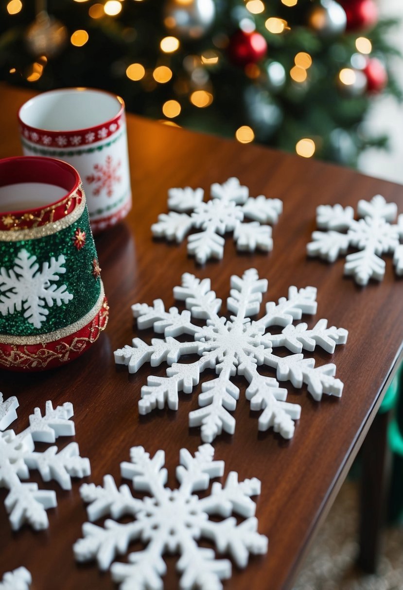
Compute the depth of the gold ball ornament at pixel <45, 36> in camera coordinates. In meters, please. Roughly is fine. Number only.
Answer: 1.4
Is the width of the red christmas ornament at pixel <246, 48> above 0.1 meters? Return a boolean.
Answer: false
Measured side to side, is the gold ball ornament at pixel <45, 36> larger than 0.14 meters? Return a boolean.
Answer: false
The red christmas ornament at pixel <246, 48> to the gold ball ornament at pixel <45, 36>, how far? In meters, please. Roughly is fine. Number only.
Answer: 0.3
